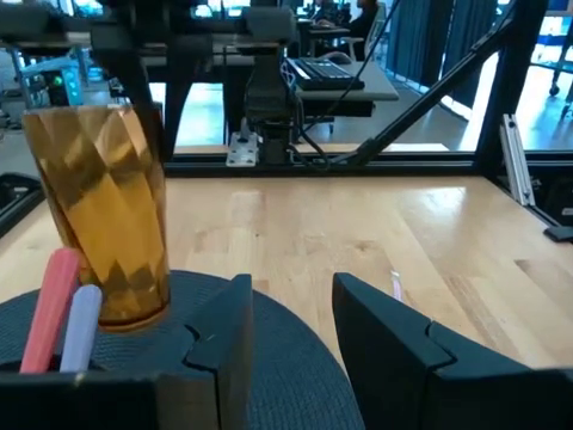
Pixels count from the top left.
Query: If you slide a sheet of paper down over the printed photo from its top edge, which of the amber cup seen at <100, 169> or the red-pink handle seen at <61, 275> gets hidden first?
Result: The amber cup.
Query: Sweeping sideways from the photo's centre, which direction gets you to the edge without ever passing the red-pink handle seen at <61, 275>, left or right?
Result: Right.
Query: Should a person facing the camera turn left to look at the amber cup seen at <100, 169>?
Result: No.
Query: When handing tools across in bottom-to-top image order, which of the amber cup seen at <100, 169> or the red-pink handle seen at <61, 275> passes over last?
Result: The amber cup.
